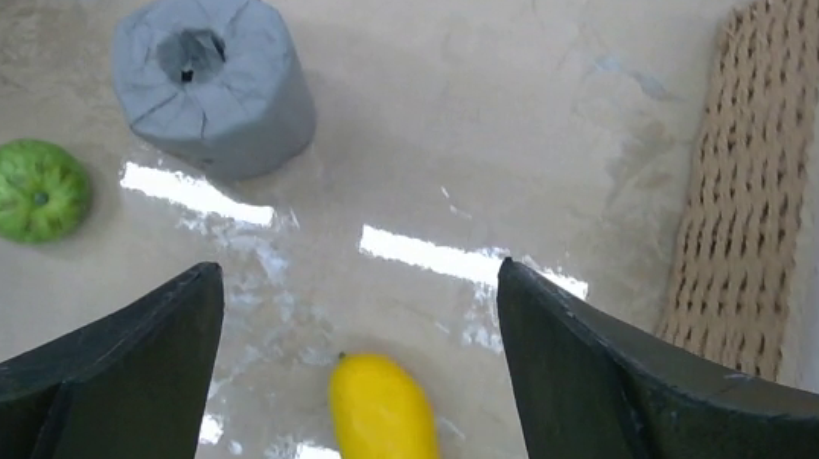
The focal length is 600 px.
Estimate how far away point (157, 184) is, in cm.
46.0
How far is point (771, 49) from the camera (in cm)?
37.6
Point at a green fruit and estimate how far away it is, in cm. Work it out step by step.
Position in the image: (28, 193)
Edge pixels: (28, 140), (28, 242)
Apparent size = 242 − 140 = 102 px
True size ≈ 7.0 cm
Distance = focal length × true size / apparent size = 600 × 7.0 / 102 = 41.2 cm
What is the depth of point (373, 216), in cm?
44.6
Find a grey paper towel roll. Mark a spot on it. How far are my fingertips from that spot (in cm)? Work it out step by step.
Where the fingertips would meet: at (358, 274), depth ≈ 14.9 cm
Grey paper towel roll: at (210, 87), depth ≈ 34.9 cm
Forward = object depth − fingertip depth = 34.9 − 14.9 = 20.0 cm
Right of the fingertips ≈ -8.8 cm
Down from the fingertips ≈ -8.5 cm
Straight-line distance = √(forward² + right² + down²) = √(20.0² + (-8.8)² + (-8.5)²) = 23.4 cm
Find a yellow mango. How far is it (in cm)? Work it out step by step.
Position in the image: (379, 406)
Edge pixels: (342, 453), (436, 435)
Apparent size = √((436 − 342)² + (453 − 435)²) = 96 px
True size ≈ 6.0 cm
Distance = focal length × true size / apparent size = 600 × 6.0 / 96 = 37.5 cm
